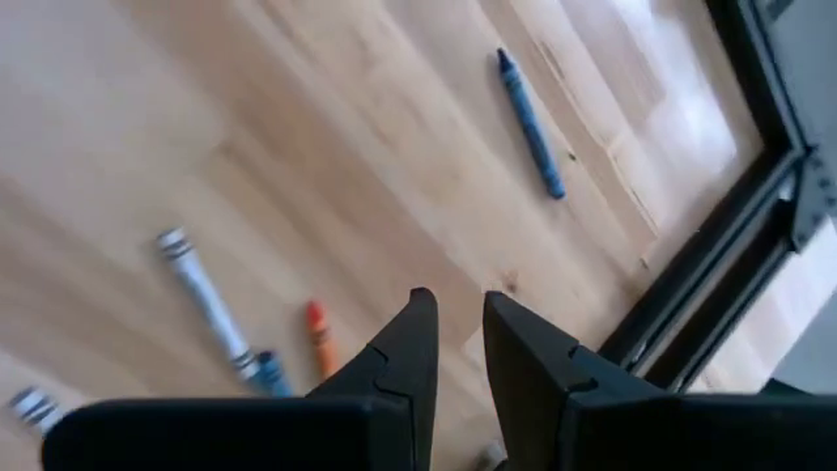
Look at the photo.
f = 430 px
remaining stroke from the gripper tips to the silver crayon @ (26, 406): 0.045 metres
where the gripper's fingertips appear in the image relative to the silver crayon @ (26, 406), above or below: above
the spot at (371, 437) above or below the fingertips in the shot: below
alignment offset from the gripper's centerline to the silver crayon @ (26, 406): 0.180 metres left and 0.075 metres down
